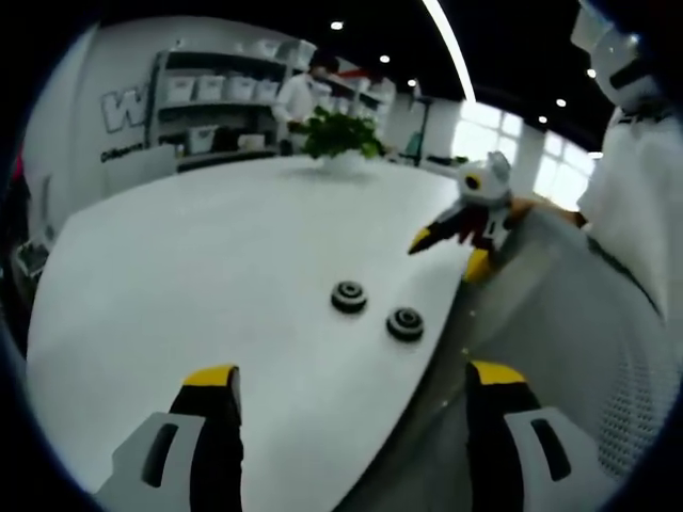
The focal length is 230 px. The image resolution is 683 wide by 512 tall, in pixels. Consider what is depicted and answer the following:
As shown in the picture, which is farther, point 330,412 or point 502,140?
point 502,140

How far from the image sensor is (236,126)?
7.137ft

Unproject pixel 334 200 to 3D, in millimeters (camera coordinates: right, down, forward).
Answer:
(-39, -176, 629)

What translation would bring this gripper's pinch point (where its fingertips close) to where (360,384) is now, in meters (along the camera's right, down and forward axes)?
(0.007, 0.056, 0.074)

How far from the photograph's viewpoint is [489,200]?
27.0 cm

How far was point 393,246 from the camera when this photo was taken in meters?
0.432

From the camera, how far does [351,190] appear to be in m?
0.750

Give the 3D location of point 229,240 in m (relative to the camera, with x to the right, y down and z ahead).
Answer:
(-0.213, -0.039, 0.369)

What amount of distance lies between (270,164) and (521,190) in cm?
481.4

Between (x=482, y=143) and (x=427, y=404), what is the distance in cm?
515.1

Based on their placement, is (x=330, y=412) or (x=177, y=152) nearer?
(x=330, y=412)

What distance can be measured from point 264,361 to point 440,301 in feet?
0.816

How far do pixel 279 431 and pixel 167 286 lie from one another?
9.75 inches

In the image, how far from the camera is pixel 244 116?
86.04 inches

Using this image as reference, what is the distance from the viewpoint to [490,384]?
0.074 m

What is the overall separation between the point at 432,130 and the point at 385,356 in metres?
5.252

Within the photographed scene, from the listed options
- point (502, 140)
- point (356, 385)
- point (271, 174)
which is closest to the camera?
point (356, 385)

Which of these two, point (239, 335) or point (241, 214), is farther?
point (241, 214)

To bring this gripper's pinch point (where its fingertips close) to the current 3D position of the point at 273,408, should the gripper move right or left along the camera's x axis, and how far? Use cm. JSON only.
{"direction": "left", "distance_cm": 6.7}

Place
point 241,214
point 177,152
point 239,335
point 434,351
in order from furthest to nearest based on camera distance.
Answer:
point 177,152
point 241,214
point 434,351
point 239,335

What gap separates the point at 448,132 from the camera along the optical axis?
13.073ft

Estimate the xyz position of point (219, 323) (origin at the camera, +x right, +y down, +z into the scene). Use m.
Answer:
(-0.145, 0.069, 0.219)

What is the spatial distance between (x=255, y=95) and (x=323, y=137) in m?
1.741

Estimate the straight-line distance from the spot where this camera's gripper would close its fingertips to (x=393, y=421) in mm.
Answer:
98

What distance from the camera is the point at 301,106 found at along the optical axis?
1.478 meters

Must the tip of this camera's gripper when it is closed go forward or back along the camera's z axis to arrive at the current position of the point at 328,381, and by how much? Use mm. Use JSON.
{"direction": "forward", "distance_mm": 73}

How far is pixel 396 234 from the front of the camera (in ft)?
1.602
